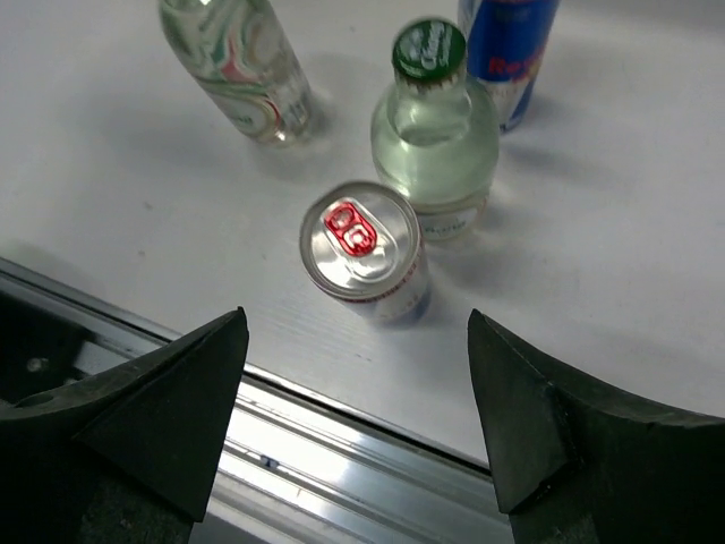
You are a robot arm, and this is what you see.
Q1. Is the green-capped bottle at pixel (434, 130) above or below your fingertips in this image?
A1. Above

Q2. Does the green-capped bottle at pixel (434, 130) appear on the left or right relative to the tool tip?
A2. Right

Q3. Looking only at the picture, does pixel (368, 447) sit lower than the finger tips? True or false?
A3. True

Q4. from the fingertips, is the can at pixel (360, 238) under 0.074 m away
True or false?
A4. True

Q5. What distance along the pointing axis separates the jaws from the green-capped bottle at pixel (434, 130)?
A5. 8.3 cm

